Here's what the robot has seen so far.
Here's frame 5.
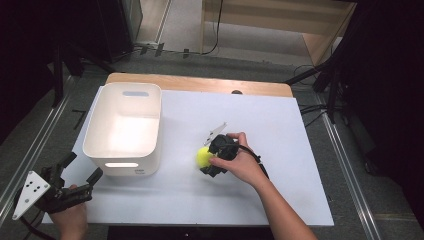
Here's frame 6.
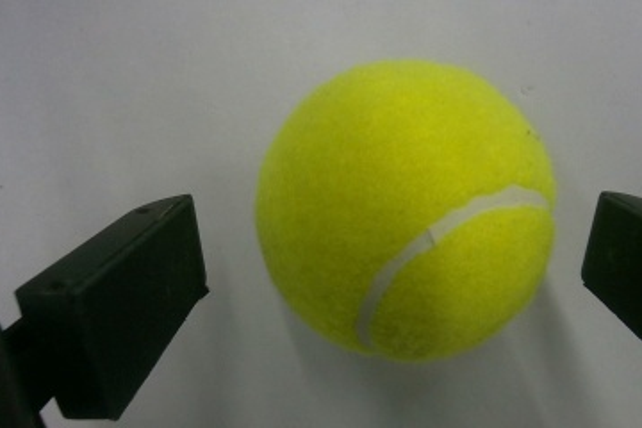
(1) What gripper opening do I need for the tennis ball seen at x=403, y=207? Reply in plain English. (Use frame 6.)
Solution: In reality, the tennis ball seen at x=403, y=207 is 57mm wide.
